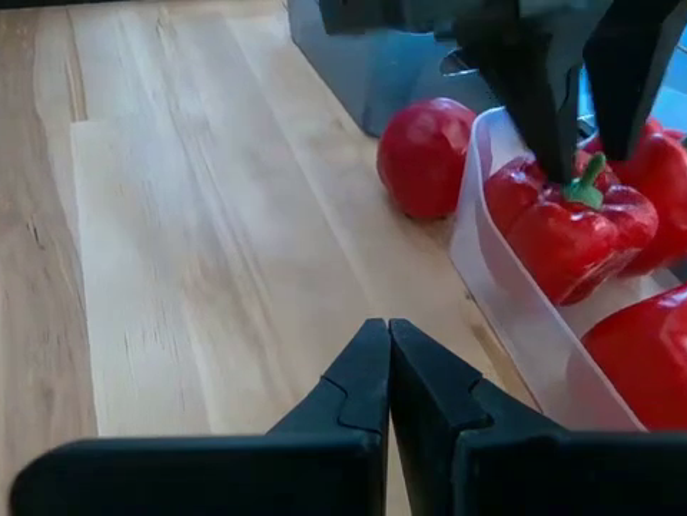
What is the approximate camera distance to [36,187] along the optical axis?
10.84 inches

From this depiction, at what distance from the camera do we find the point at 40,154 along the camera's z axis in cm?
29.3

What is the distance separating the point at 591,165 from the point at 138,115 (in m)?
0.29

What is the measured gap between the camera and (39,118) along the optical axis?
0.31 metres

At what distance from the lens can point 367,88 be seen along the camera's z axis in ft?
0.98

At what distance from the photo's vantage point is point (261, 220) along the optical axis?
0.905 feet

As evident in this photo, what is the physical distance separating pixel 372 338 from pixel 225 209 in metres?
0.21

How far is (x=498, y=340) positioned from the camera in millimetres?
240

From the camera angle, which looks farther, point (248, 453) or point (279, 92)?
point (279, 92)

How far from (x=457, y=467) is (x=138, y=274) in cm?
22.2

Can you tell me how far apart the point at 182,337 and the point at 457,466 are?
18.9 centimetres

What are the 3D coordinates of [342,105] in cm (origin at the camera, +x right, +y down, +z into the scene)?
(0.0, -11.5, 35.1)

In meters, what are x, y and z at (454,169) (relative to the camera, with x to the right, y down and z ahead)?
(0.059, -0.047, 0.247)

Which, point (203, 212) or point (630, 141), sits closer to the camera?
point (630, 141)

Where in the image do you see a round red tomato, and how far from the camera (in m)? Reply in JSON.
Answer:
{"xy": [427, 155], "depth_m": 0.249}

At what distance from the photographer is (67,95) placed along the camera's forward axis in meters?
0.33

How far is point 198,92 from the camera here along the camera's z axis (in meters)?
0.35

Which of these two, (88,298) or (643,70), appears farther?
(88,298)
